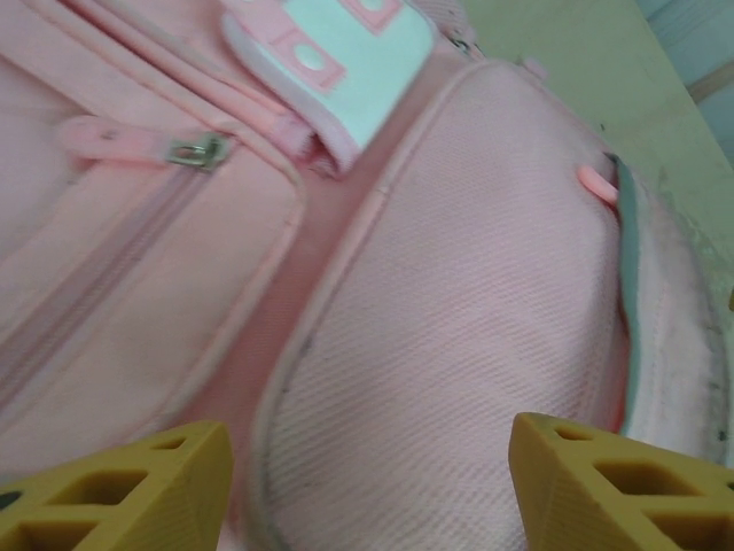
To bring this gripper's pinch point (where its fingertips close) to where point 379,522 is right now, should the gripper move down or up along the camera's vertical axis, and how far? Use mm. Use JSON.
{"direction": "down", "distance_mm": 32}

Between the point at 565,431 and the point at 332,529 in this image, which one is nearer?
the point at 565,431

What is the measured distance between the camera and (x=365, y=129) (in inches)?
6.70

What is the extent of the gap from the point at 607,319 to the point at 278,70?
16.5 cm

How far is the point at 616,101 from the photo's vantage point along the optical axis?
456 mm

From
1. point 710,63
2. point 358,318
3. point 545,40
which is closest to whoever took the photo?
point 358,318

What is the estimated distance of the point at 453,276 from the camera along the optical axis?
0.156 m

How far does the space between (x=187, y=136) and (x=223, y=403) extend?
0.086 m

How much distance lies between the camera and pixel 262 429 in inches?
4.51

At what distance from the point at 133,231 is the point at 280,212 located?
0.045 meters

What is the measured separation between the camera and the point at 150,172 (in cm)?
13.8

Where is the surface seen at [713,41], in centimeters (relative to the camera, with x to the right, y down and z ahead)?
(44.5, -29.2, 56.2)

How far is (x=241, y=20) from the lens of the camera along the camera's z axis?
6.45 inches

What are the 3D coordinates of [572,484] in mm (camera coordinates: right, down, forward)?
(32, 32, 67)

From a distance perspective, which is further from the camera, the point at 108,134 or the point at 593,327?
the point at 593,327

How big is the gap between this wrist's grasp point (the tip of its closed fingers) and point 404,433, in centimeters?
3.8

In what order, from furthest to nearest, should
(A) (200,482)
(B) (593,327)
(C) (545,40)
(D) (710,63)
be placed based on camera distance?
1. (D) (710,63)
2. (C) (545,40)
3. (B) (593,327)
4. (A) (200,482)

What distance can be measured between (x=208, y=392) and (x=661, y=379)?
7.04 inches

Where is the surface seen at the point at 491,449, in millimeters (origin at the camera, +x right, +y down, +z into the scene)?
(40, 55, 138)

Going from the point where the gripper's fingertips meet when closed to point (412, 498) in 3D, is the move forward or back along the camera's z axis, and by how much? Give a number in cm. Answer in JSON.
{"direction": "forward", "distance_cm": 2.9}

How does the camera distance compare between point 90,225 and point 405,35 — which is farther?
point 405,35

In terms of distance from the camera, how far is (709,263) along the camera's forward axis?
0.437 meters

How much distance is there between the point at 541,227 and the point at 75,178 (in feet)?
0.557

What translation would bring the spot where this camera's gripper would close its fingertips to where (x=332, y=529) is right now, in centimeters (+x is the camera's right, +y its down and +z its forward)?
(-0.8, 3.1, 1.9)

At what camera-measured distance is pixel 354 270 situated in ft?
0.464

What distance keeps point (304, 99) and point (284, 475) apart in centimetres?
12.5

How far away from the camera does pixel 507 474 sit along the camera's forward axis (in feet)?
0.449
